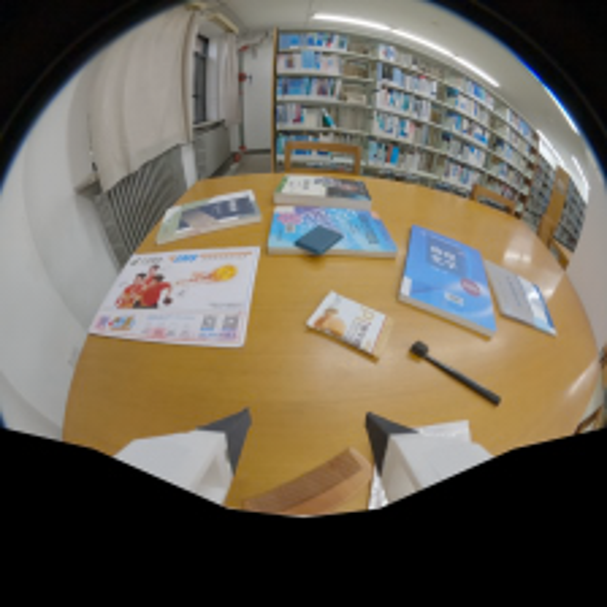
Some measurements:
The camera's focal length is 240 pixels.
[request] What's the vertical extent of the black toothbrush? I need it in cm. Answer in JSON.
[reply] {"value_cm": 1.6}
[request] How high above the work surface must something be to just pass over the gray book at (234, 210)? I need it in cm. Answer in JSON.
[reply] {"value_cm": 1.6}
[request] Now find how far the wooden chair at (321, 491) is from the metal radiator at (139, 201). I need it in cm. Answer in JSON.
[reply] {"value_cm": 189.0}
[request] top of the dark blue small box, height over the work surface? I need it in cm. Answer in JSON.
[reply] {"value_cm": 2.1}
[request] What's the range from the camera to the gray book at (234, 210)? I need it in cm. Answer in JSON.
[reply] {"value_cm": 53.4}
